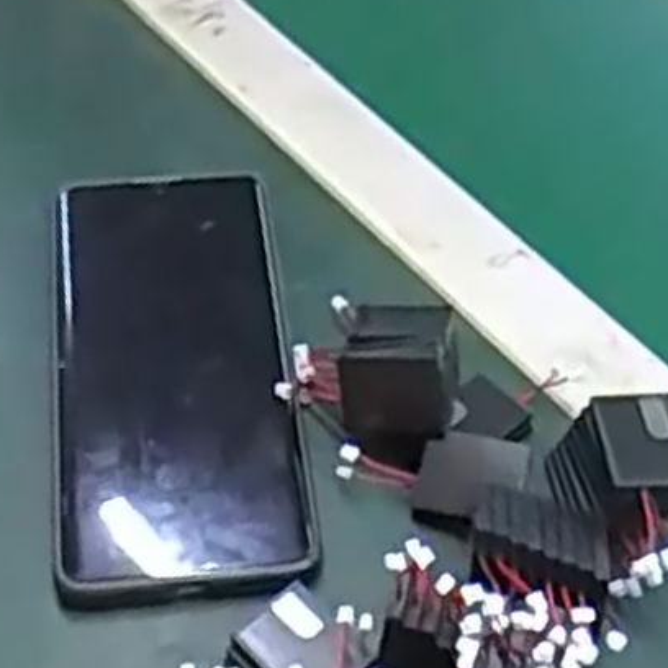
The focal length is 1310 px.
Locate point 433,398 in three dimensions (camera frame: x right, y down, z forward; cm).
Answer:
(2.9, 1.9, 38.7)

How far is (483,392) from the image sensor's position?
41.7 cm

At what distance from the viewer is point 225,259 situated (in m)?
0.442

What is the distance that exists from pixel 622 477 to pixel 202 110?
23.0 centimetres

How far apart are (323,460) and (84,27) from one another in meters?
0.249

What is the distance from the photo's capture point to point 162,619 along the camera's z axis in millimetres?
366

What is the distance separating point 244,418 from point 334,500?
3.9 cm

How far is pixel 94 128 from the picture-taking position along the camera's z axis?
20.36 inches

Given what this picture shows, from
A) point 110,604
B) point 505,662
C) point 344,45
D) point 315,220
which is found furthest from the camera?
point 344,45

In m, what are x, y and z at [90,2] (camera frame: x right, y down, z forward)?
(-0.102, -0.140, 0.554)

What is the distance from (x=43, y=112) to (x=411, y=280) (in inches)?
6.65

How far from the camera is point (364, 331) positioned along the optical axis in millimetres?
399

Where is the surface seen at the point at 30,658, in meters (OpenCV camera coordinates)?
(-0.084, 0.090, 0.358)

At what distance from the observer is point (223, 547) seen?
1.215 ft

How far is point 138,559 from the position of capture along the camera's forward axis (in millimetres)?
367

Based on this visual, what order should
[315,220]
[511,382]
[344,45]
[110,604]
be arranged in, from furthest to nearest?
[344,45] → [315,220] → [511,382] → [110,604]

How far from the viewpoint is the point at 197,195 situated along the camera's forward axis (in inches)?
18.03

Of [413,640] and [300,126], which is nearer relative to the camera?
[413,640]

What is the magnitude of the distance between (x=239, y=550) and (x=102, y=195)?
0.152 m

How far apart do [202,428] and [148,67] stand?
0.621 ft

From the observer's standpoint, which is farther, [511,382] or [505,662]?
[511,382]

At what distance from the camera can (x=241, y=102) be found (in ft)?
1.672

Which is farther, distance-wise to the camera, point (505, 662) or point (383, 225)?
point (383, 225)
